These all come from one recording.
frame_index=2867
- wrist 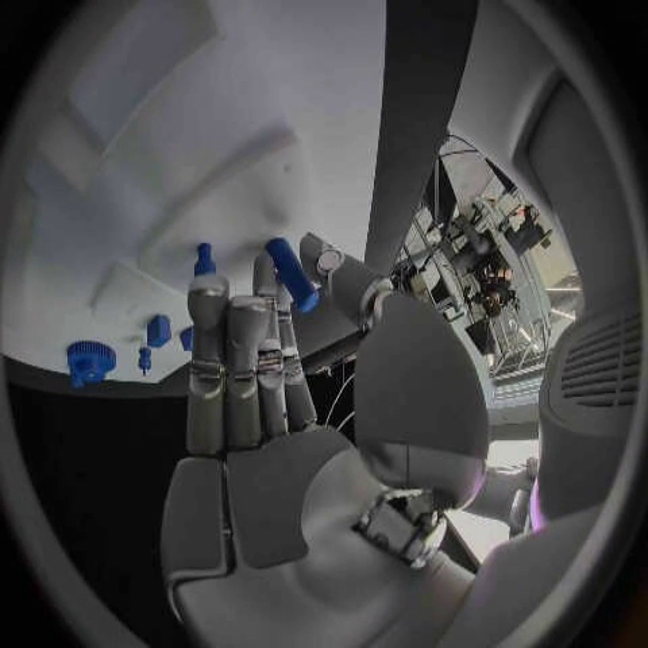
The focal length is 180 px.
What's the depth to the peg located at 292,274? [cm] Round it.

11

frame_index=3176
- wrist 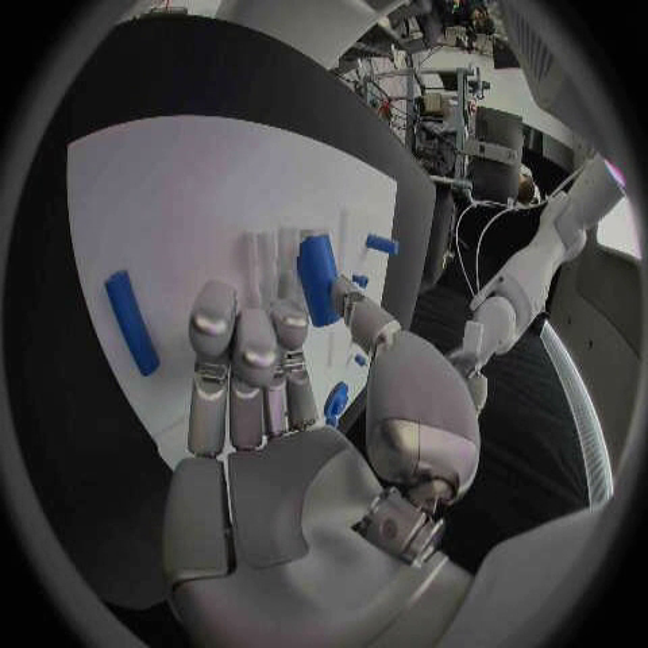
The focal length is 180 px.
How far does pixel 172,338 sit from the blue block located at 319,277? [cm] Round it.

12

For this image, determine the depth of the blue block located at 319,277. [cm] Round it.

14

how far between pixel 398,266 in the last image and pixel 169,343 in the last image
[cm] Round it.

41

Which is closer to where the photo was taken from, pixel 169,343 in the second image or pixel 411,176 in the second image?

pixel 169,343 in the second image

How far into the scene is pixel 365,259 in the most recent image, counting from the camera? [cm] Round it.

25

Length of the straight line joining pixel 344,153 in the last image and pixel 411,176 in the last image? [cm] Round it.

24

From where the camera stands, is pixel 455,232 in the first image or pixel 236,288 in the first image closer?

pixel 236,288 in the first image

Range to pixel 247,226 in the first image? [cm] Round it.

10

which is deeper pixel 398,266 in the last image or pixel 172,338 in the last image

pixel 398,266 in the last image

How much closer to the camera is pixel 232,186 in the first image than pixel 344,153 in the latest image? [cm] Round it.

9

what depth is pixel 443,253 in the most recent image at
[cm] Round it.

114

